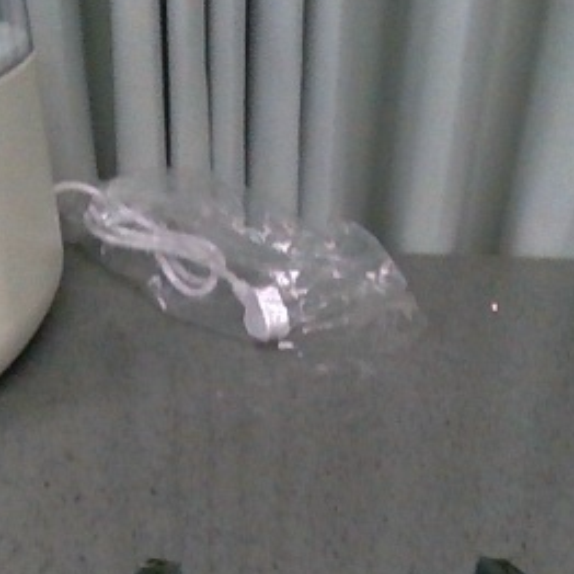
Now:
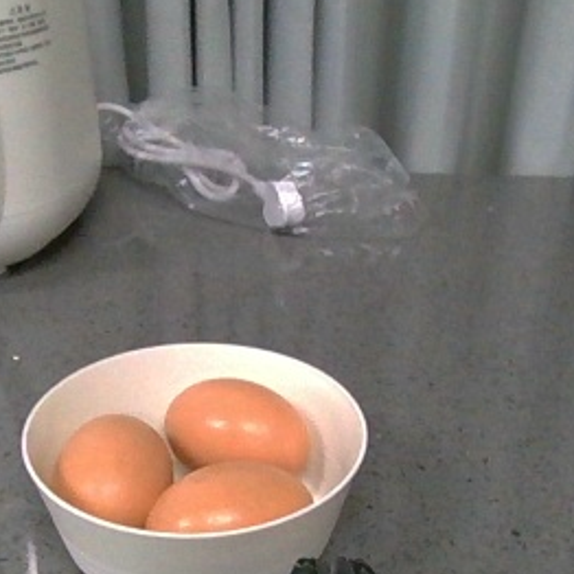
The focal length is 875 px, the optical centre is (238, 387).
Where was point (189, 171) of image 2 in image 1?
[163, 261]
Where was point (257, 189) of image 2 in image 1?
[237, 291]
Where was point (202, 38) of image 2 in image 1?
[176, 109]
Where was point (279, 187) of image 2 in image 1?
[262, 297]
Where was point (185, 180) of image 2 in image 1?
[158, 275]
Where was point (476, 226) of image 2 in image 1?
[479, 333]
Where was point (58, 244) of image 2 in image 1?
[13, 362]
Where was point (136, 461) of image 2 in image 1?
out of view
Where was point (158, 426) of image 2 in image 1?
out of view
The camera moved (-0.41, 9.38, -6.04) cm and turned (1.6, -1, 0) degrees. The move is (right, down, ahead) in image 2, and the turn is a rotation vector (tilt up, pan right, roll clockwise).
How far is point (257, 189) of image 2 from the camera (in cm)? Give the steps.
In image 1: (237, 291)
Lens distortion: small
Corrected for the turn = (237, 291) rotated by (-1.6, 1, 0) degrees = (252, 316)
Parallax in y = 316 - 189 = 127 px
Pixels from centre = 316 - 387 = -71 px
Depth = (focal length × move down - pixels from centre × move ahead) / parallax = (875 × 9.38 - (-71) × (-6.04)) / 127 = (8207.5 - 428.84) / 127 = 7778.66 / 127 = 61.2 cm
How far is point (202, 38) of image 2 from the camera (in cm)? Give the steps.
In image 1: (176, 109)
Lens distortion: small
Corrected for the turn = (176, 109) rotated by (-1.6, 1, 0) degrees = (192, 136)
Parallax in y = 136 - 38 = 98 px
Pixels from centre = 136 - 387 = -251 px
Depth = (focal length × move down - pixels from centre × move ahead) / parallax = (875 × 9.38 - (-251) × (-6.04)) / 98 = (8207.5 - 1516.04) / 98 = 6691.46 / 98 = 68.3 cm
